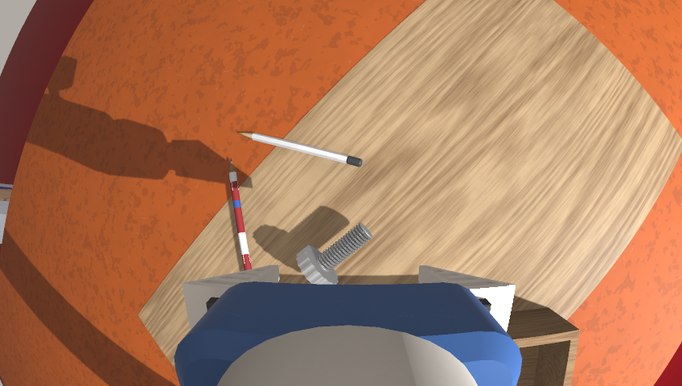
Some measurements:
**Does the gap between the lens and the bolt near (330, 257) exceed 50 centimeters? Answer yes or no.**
No.

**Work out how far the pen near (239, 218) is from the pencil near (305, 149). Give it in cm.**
8.7 centimeters.

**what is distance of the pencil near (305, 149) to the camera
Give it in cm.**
27.1 centimeters.

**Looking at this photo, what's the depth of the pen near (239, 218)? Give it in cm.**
28.1 centimeters.

